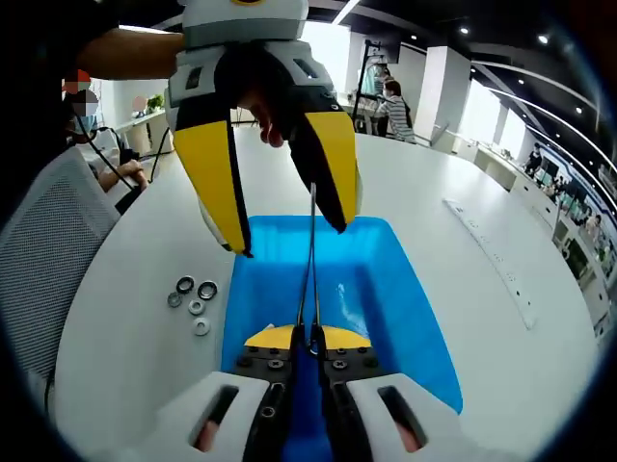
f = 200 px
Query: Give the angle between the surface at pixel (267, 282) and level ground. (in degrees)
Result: 4 deg.
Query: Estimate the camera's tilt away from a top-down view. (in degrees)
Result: 50 deg.
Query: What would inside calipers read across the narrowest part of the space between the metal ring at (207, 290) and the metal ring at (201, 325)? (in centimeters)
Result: 2 centimeters.
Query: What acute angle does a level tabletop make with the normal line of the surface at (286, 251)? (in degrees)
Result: 7 deg.
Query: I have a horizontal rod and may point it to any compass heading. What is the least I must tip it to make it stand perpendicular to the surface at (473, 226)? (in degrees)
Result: 90 deg.
